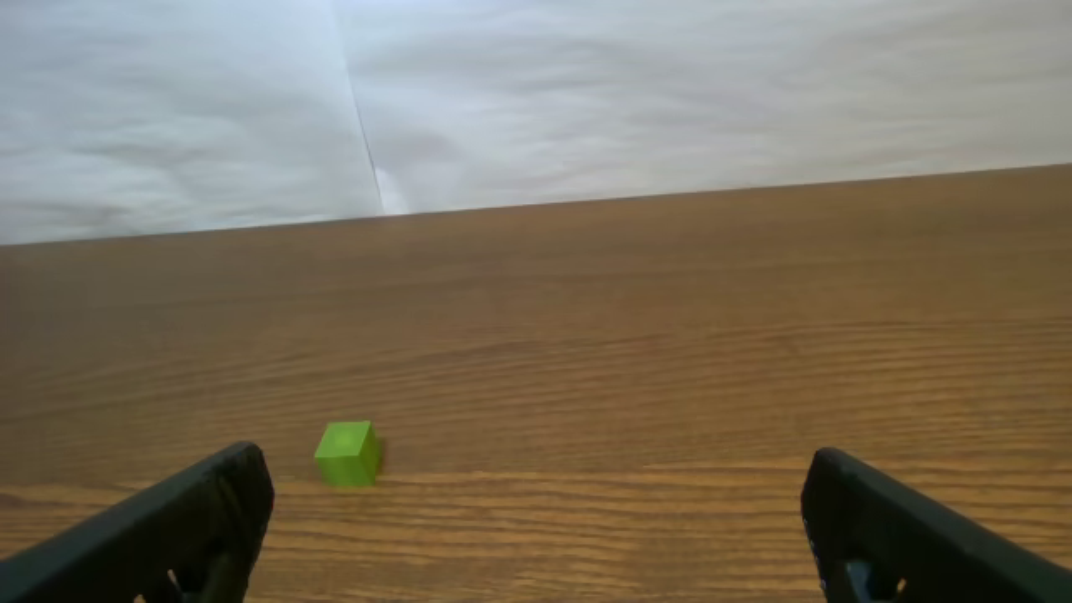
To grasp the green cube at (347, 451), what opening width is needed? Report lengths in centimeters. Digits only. 3.5
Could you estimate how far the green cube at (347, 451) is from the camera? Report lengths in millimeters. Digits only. 306
